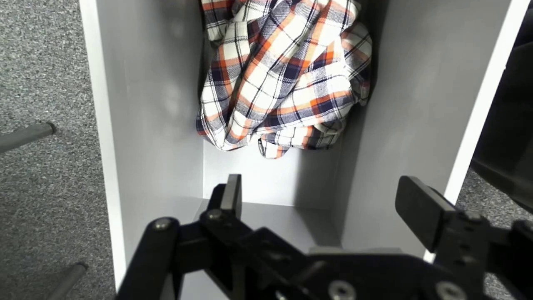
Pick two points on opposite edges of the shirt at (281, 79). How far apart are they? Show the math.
Physical size ≈ 30.8 cm
Edge pixels: (205, 79), (369, 79)
Apparent size = 369 − 205 = 164 px
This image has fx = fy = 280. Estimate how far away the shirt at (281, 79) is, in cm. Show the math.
Depth = focal length × physical size / apparent size = 280 × 30.8 / 164 = 52.6 cm
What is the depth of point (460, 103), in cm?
29.7
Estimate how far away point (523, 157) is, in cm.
37.9
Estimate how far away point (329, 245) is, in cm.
65.4
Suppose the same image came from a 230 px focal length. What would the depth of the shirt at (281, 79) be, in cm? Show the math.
Depth = focal length × physical size / apparent size = 230 × 30.8 / 164 = 43.2 cm
